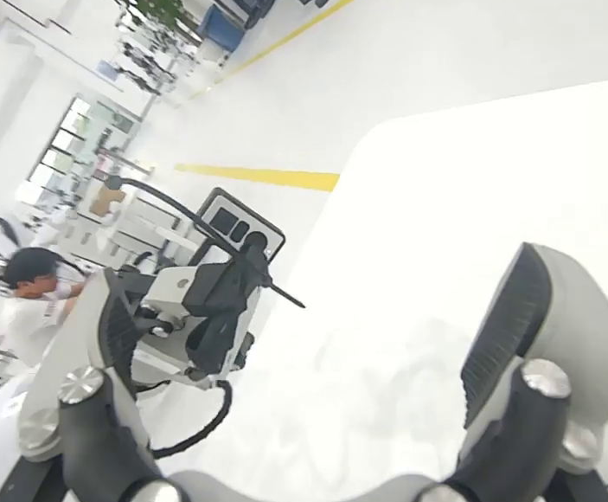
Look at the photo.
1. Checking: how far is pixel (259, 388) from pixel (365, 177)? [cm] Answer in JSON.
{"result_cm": 29.3}
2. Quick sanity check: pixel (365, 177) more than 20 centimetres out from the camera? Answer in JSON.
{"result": true}
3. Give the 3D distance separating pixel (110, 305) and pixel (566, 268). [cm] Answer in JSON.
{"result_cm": 11.1}
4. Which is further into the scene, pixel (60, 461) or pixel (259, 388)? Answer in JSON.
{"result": "pixel (259, 388)"}
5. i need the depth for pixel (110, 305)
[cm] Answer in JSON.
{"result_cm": 10.1}
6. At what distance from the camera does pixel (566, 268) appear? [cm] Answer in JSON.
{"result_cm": 8.5}
